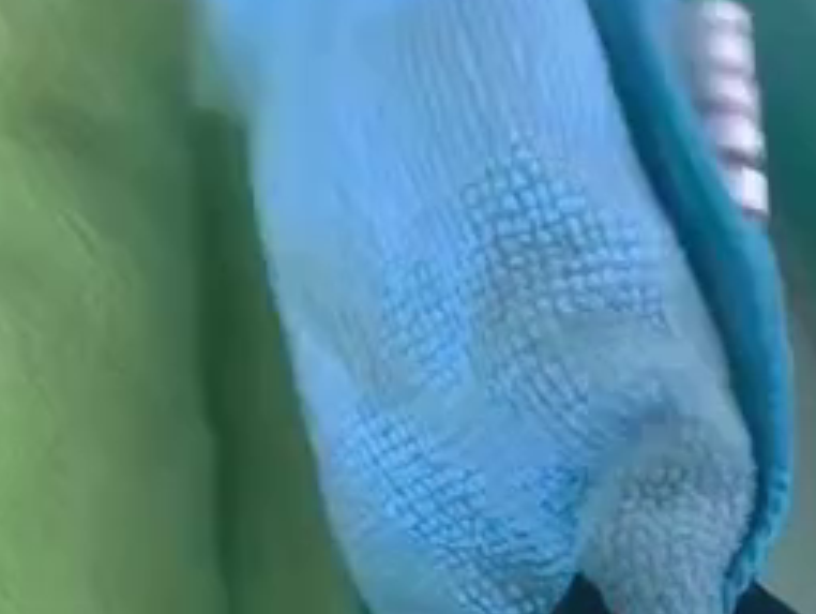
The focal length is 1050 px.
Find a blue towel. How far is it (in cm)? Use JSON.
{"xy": [518, 261], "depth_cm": 10.8}
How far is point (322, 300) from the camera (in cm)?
12.1
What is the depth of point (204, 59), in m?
0.155
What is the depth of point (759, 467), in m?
0.107
